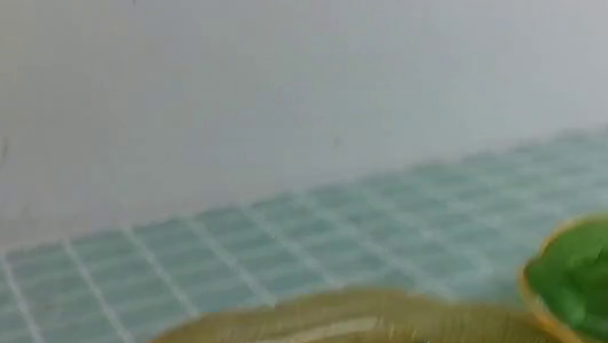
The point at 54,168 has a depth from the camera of 754 mm.
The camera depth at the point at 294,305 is 540 mm.
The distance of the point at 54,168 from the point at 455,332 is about 359 mm.
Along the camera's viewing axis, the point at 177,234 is 747 mm out.
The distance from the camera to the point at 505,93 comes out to 915 mm.
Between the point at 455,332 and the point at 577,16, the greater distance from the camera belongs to the point at 577,16.
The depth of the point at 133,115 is 769 mm.
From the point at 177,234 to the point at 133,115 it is 95 mm.
